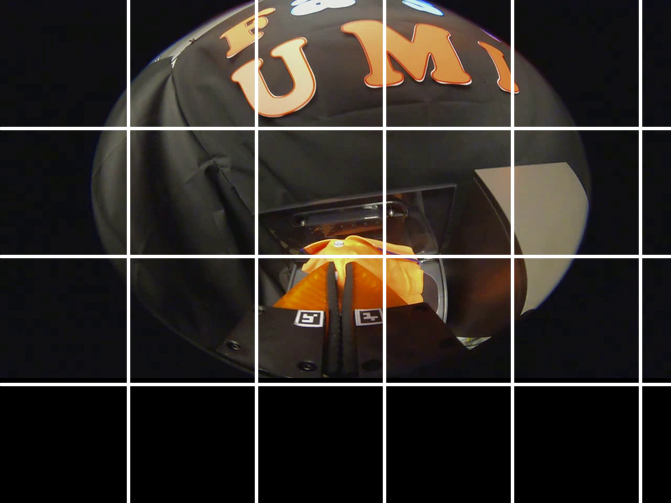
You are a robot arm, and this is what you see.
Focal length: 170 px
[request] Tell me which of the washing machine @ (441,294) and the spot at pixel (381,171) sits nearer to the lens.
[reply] The washing machine @ (441,294).
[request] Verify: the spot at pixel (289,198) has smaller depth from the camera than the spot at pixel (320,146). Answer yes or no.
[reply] No.
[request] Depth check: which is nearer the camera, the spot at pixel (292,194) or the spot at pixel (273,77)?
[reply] The spot at pixel (273,77).
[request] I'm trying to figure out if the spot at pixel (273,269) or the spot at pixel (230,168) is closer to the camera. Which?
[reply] The spot at pixel (230,168).
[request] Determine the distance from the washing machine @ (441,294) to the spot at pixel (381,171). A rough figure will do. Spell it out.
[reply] Five hundred forty-one millimetres.
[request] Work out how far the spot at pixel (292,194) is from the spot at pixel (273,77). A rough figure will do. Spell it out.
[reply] Six hundred thirty-four millimetres.
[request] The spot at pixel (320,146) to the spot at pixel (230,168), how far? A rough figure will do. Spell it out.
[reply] Four hundred forty-seven millimetres.
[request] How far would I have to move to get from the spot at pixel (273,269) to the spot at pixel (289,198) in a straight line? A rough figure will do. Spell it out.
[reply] Five hundred thirty-three millimetres.
